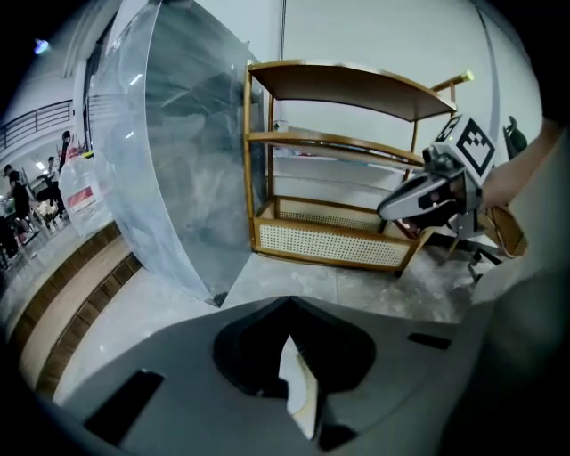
Measured in 3D, the distance from the big grey curved column at (188, 161) to the point at (319, 215) is 65.9 cm.
The z-distance from the camera to the big grey curved column at (188, 161) is 22.1 cm.
In camera coordinates, the point at (267, 275) has a depth of 51.9 cm.
